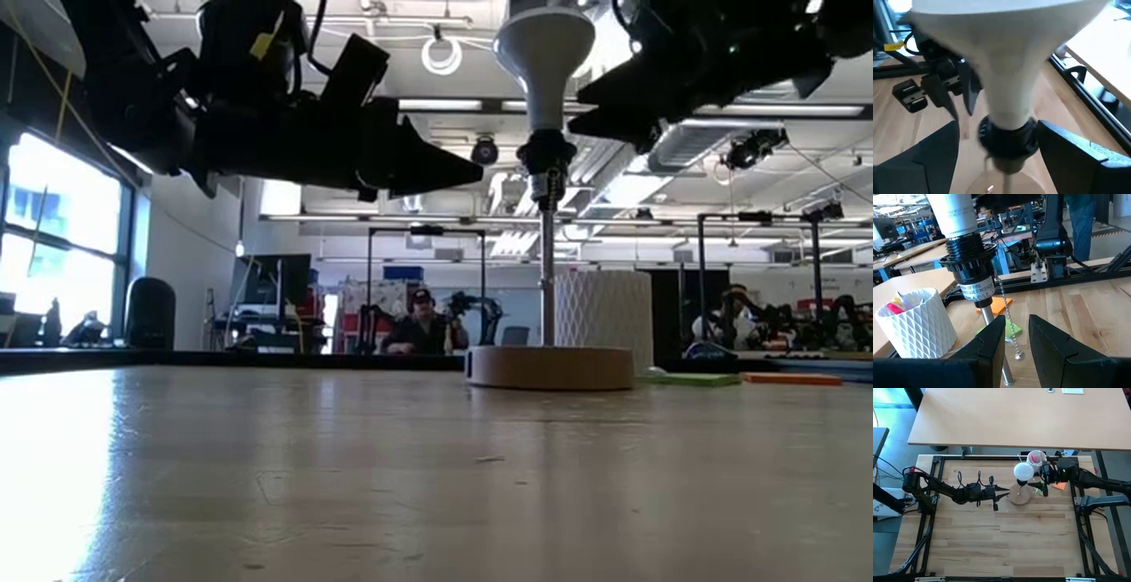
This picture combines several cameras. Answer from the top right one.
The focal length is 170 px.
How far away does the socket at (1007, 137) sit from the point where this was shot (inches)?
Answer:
4.3
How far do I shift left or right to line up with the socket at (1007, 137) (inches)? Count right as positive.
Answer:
+0.2
